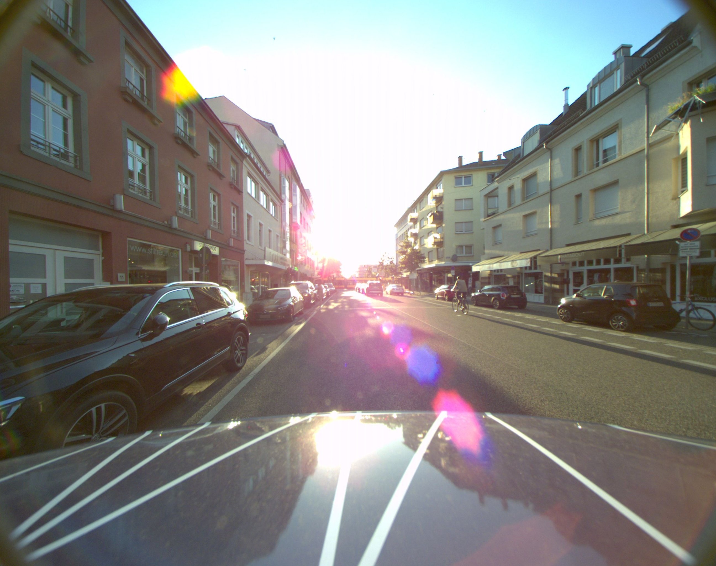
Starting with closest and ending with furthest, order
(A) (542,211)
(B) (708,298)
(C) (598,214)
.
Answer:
(B) (708,298), (C) (598,214), (A) (542,211)

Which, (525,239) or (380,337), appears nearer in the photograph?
(380,337)

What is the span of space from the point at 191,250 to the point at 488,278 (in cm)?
2324

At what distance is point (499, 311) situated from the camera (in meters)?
14.5

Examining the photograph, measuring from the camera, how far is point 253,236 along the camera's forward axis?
18.1 meters

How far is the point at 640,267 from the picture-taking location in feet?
37.3

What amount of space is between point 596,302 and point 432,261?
30691 mm

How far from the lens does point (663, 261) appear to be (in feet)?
34.6

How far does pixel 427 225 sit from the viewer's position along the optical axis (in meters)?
40.7

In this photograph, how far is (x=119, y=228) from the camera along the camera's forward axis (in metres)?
7.39

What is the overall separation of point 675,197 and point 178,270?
20.4 m

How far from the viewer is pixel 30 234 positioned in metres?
5.55

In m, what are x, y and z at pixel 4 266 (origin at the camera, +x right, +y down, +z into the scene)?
(-6.99, -0.39, 4.95)

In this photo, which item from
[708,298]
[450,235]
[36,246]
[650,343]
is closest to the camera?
[36,246]

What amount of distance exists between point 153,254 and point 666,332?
18.8m

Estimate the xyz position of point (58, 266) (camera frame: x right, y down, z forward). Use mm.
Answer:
(-7276, -479, 6090)

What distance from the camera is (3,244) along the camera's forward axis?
4905 millimetres

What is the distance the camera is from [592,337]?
7.65 meters

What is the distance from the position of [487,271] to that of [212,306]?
2414 centimetres

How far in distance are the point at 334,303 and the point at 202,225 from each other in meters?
11.2

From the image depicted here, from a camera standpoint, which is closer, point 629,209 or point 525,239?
point 629,209

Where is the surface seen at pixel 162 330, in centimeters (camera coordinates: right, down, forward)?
(-274, 61, 349)

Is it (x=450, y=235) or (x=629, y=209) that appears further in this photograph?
(x=450, y=235)
